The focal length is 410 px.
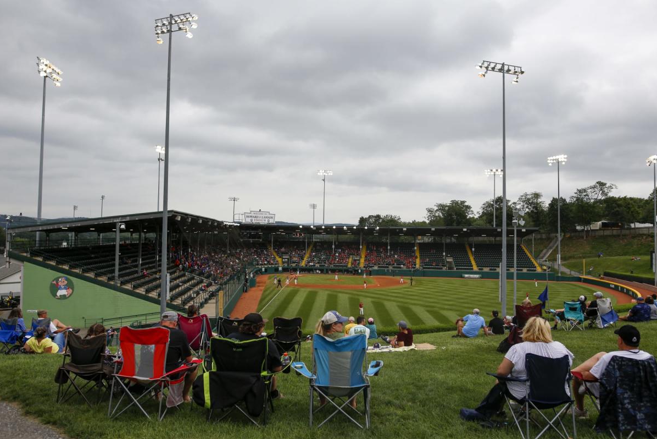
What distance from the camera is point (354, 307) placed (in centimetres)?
2867

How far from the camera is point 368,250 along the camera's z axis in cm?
6875

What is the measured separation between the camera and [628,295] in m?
36.3

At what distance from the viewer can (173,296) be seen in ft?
77.5

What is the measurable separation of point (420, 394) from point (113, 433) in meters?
4.16

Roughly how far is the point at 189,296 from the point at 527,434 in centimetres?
2318

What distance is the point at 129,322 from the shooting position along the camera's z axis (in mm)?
20983

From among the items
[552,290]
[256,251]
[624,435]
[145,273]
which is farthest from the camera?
[256,251]

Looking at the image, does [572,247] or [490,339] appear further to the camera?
[572,247]

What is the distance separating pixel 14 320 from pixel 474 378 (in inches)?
444

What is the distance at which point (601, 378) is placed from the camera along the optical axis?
15.5 feet

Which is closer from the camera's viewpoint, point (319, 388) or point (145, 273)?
point (319, 388)

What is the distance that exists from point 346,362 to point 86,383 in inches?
163

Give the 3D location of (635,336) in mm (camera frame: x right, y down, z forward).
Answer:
(3495, 1336, 4604)

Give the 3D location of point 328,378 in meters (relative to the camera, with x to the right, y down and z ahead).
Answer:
(0.00, 2.01, 5.10)

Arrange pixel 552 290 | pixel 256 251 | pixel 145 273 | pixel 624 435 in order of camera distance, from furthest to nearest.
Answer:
pixel 256 251, pixel 552 290, pixel 145 273, pixel 624 435

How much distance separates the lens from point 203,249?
47875 millimetres

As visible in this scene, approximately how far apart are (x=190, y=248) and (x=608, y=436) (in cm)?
4030

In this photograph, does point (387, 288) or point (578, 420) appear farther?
point (387, 288)

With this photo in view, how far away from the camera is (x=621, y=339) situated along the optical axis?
4.77 metres

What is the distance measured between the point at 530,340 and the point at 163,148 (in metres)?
41.7

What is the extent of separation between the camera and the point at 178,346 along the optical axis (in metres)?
5.58

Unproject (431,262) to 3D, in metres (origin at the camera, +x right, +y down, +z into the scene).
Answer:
(15.91, 6.69, 62.53)
